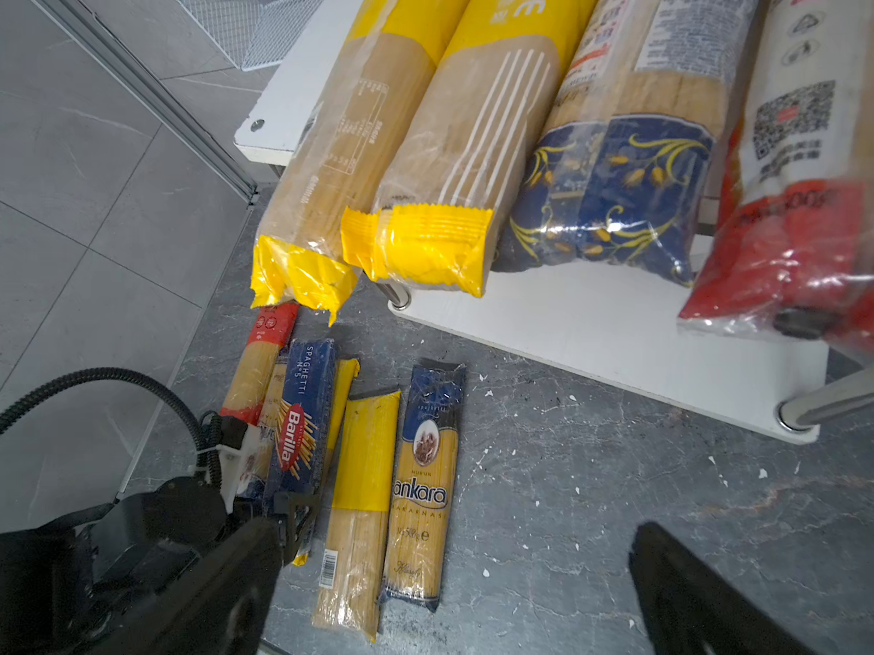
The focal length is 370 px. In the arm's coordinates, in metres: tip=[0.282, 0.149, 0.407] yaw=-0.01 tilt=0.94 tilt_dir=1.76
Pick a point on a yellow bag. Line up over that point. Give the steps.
Yellow bag: pixel (399, 37)
Where the gripper would land: (539, 516)
Offset right in the picture ≈ -0.031 m
Offset up in the picture ≈ 0.232 m
Picture right, in the arm's axes = (cos(yaw), sin(yaw)) = (cos(-0.01), sin(-0.01)) = (1.000, -0.010)
Picture up, in the arm's axes = (-sin(yaw), cos(yaw)) = (0.010, 1.000)
Move = offset right * picture right + offset up * picture up = -0.031 * (1.000, -0.010) + 0.232 * (0.010, 1.000) = (-0.029, 0.232) m
Goal = tip + move = (0.282, 0.149) + (-0.029, 0.232) = (0.253, 0.381) m
Length of the move = sqrt((-0.029)^2 + 0.232^2) = 0.234 m
Lined up before moving (within 0.02 m)? 0.234 >= 0.02, so no
